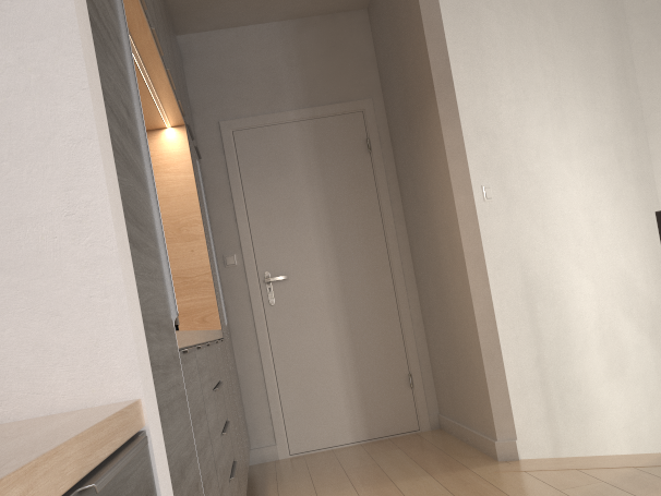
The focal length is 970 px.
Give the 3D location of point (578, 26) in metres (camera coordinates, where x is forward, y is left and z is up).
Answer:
(5.76, -1.47, 1.31)

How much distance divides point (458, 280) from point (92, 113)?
3.52 metres

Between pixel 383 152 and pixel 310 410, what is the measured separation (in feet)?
5.55

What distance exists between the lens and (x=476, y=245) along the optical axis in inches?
179

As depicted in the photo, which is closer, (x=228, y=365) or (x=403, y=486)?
(x=403, y=486)

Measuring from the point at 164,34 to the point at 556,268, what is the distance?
2.30m

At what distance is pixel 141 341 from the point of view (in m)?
1.52

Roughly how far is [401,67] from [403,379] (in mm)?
1942

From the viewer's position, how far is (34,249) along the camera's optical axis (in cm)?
144

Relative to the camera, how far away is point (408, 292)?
20.0ft

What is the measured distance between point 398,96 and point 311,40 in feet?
2.83

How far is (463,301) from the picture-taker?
4.80 meters

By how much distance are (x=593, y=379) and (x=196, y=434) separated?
3.38 meters

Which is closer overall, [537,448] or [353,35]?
[537,448]

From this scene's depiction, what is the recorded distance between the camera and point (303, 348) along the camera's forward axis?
6.02 metres

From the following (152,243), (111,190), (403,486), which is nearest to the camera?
(111,190)

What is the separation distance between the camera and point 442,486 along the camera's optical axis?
416 centimetres

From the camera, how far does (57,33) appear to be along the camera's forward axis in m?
1.47

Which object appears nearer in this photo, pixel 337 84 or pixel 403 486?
pixel 403 486

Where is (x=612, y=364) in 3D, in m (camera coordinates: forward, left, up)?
(5.35, -1.58, -0.65)

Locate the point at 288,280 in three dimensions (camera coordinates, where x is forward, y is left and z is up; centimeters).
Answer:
(605, 26, -21)

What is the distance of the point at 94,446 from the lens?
1014mm

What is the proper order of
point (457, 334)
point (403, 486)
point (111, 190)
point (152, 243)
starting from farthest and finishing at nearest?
point (457, 334) > point (403, 486) > point (152, 243) > point (111, 190)
